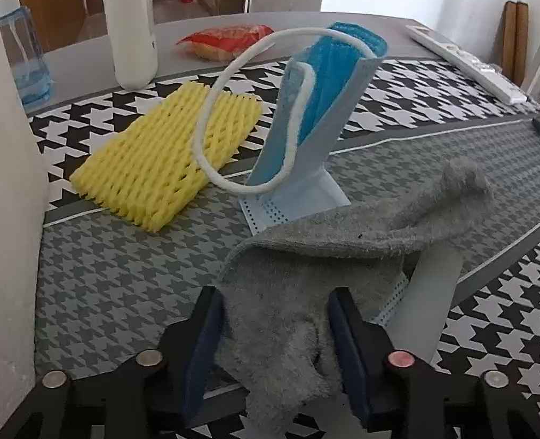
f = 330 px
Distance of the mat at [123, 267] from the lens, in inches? Somewhere near 5.4 in.
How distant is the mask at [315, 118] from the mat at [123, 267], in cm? About 10.4 cm, straight-line.
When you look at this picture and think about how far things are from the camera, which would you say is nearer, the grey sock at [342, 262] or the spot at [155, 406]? The spot at [155, 406], I think.
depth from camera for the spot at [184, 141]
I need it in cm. About 17.6 cm.
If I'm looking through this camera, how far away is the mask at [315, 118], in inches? Approximately 4.2 in.
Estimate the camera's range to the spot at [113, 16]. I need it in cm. 18.2 cm, roughly.
